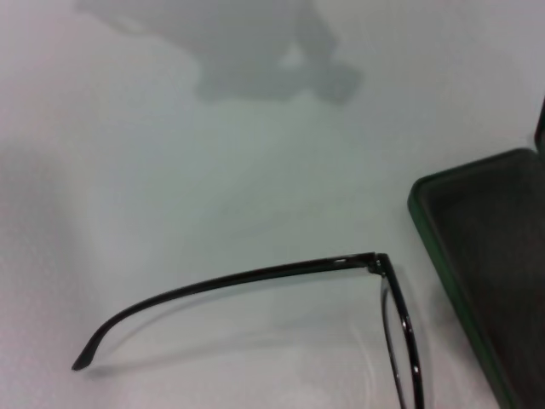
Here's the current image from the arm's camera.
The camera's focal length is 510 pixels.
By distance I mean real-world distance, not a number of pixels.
- Kindly provide the distance between pixel [418, 227] and pixel [340, 350]. Answer in a sentence.
- I'd say 7.0 cm.
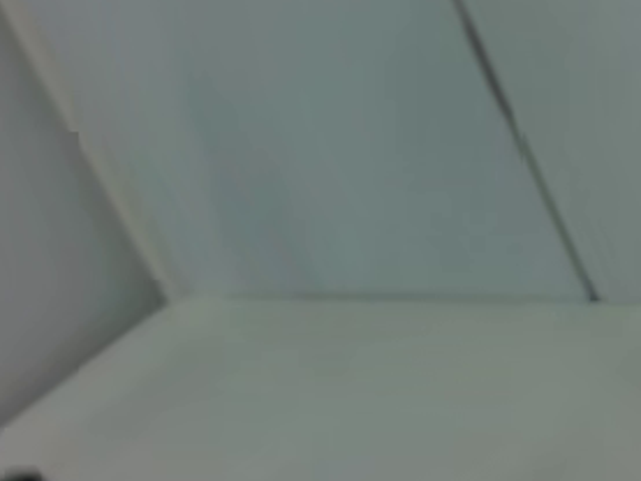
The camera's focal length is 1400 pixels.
- Kindly provide the distance between pixel [350, 79] and pixel [77, 442]. Answer in a sentence.
- I'd say 28.2 cm.
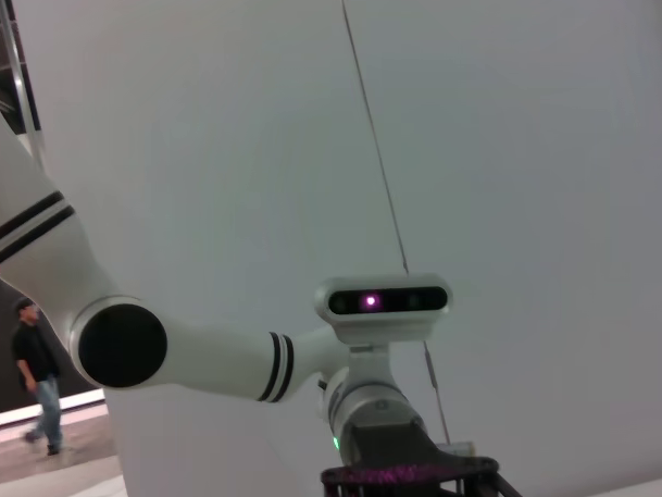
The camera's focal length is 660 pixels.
- Kindly provide the distance between pixel [297, 78] and pixel [466, 348]. Answer in a sentence.
- I'd say 41.1 cm.
